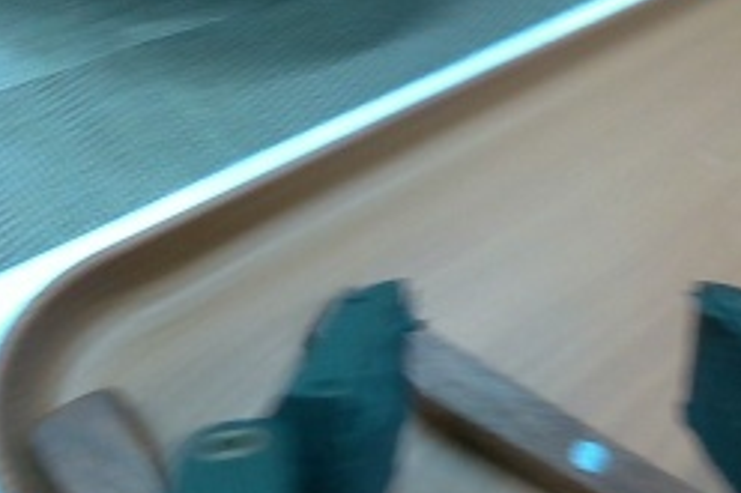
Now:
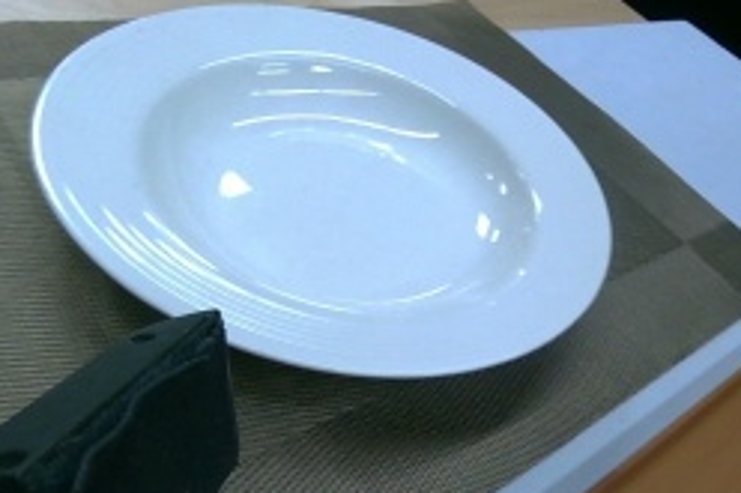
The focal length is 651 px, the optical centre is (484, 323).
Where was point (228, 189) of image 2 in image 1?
out of view
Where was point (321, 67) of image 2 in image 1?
out of view
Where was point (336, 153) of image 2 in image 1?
out of view
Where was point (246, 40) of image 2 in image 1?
out of view
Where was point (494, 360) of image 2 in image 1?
out of view
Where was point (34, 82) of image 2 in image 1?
out of view
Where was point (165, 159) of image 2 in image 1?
out of view
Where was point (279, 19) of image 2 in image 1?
out of view
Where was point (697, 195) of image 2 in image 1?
out of view
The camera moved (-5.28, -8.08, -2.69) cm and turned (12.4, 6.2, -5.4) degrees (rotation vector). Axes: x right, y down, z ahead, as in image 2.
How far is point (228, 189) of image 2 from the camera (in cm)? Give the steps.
Match in image 1: out of view, so can't triangulate
Depth by eye ≈ 25.2 cm
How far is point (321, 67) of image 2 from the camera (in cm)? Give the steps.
Match in image 1: out of view, so can't triangulate
Depth by eye ≈ 30.0 cm
